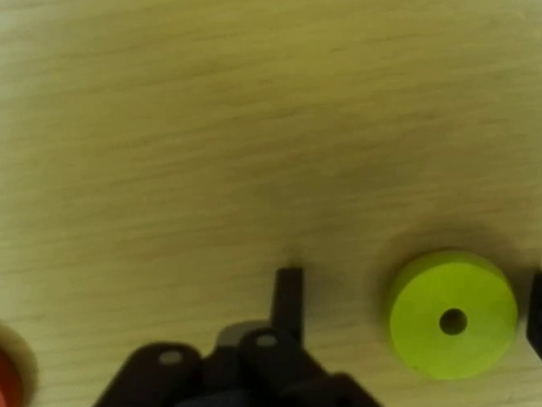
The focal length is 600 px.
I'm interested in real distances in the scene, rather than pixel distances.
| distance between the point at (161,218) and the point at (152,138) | 0.022m. |
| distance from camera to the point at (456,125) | 0.155m. |
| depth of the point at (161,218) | 0.166m. |
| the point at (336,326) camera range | 0.172m. |
